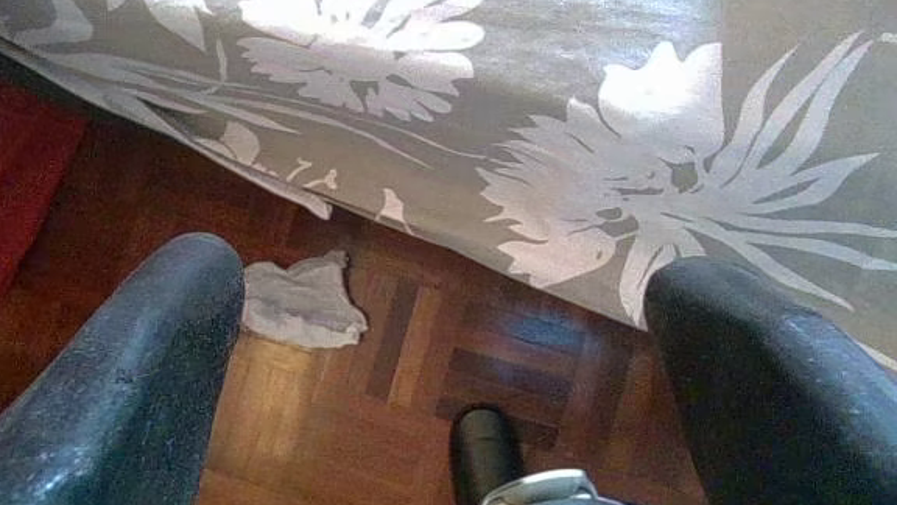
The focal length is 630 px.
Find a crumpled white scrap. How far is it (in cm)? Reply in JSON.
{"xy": [302, 301], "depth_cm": 67.5}
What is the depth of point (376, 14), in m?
0.264
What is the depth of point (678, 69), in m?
0.250
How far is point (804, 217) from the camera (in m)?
0.281
